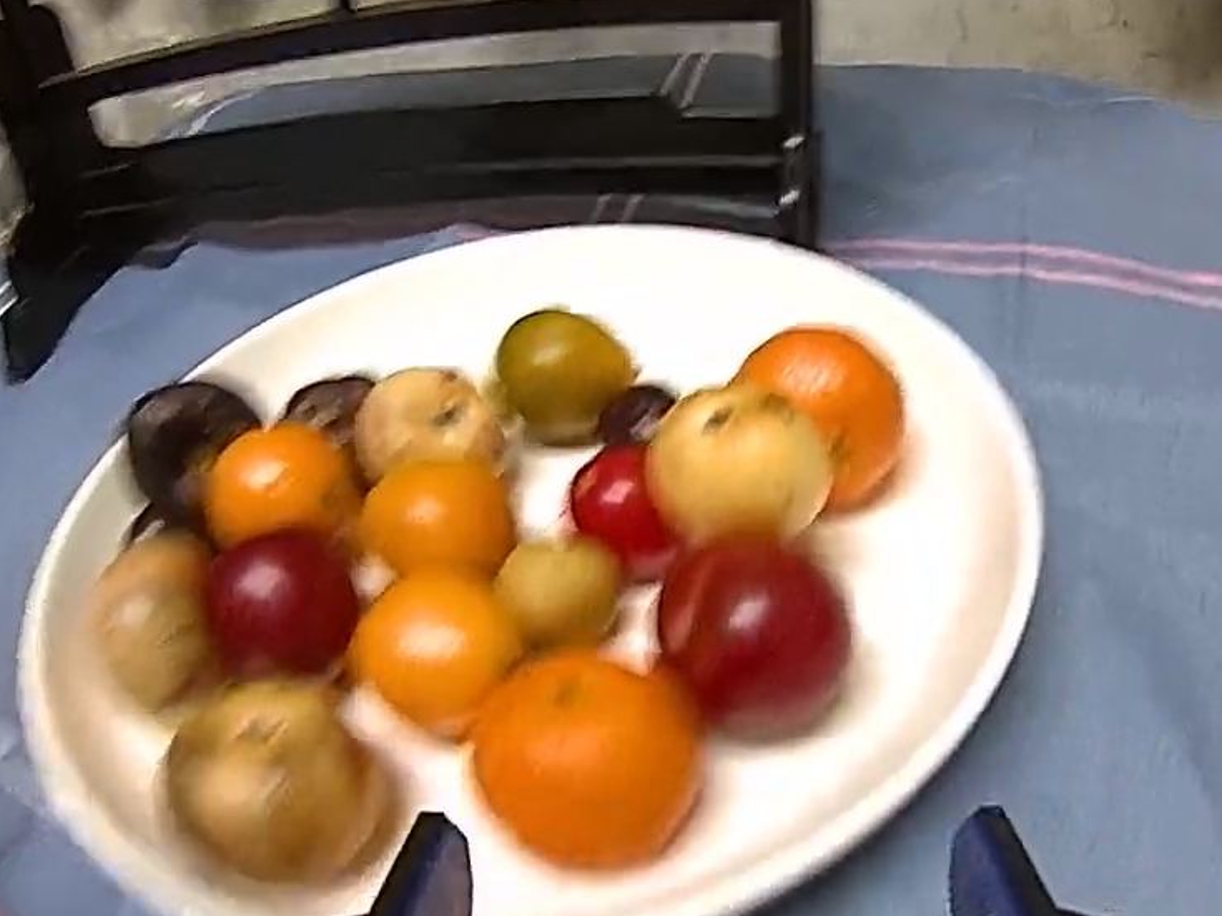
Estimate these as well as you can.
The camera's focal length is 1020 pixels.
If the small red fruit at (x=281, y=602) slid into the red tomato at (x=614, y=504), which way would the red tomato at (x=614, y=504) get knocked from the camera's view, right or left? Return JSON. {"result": "right"}
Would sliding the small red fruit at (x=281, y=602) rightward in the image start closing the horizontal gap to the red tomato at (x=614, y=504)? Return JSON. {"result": "yes"}
